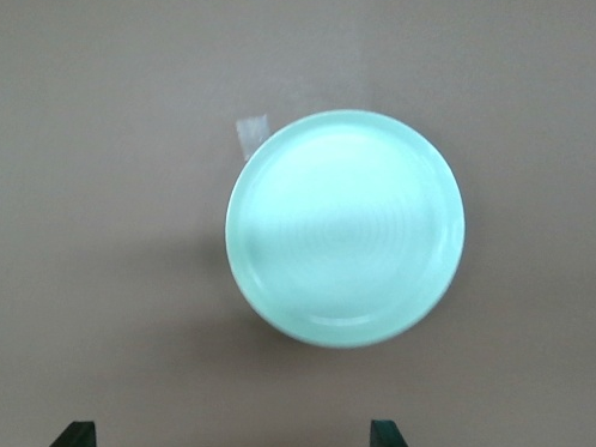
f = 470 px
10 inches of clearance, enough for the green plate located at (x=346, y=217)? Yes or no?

yes

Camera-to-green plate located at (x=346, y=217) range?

14.4 inches.

